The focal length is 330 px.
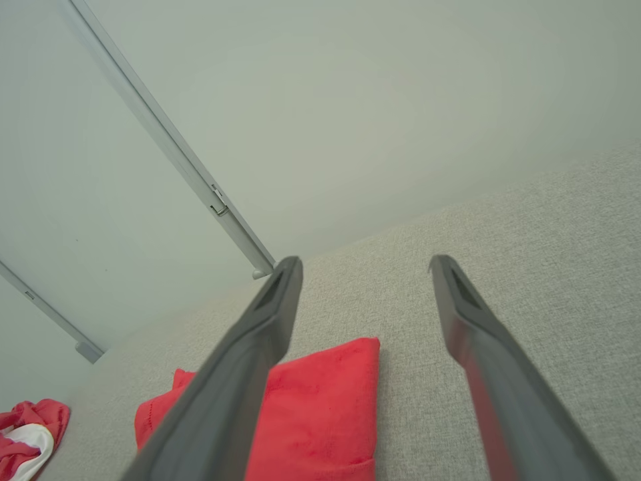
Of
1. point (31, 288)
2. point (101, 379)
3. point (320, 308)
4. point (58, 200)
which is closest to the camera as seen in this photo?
point (320, 308)

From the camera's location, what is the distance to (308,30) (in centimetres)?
55.7

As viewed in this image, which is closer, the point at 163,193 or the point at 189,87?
the point at 189,87

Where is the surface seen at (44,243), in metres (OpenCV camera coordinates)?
(-0.815, 0.009, 1.044)

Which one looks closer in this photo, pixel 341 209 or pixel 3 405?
pixel 341 209

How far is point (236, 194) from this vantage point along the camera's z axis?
31.01 inches

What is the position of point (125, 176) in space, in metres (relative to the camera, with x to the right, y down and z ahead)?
(-0.462, -0.152, 0.835)

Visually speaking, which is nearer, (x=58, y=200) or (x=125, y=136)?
(x=125, y=136)

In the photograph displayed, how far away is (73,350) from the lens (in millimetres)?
1267

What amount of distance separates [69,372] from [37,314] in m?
0.227

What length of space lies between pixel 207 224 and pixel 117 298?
0.495m

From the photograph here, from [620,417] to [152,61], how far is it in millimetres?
826

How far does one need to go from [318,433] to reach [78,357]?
4.664 ft

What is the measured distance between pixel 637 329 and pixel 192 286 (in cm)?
99.0

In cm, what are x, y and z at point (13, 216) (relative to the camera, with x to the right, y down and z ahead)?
(-88.2, -7.0, 101.2)

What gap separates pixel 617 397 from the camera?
140 mm

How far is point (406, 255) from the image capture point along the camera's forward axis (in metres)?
0.337

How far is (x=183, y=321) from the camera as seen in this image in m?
0.537

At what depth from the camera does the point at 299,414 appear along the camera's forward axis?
0.212 m

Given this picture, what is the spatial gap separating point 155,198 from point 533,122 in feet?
2.737

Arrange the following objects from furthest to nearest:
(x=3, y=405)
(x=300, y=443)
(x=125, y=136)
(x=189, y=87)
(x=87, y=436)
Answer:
(x=3, y=405)
(x=125, y=136)
(x=189, y=87)
(x=87, y=436)
(x=300, y=443)

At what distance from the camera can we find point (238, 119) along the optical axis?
0.684 metres

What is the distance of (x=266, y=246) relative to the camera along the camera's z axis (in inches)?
33.58
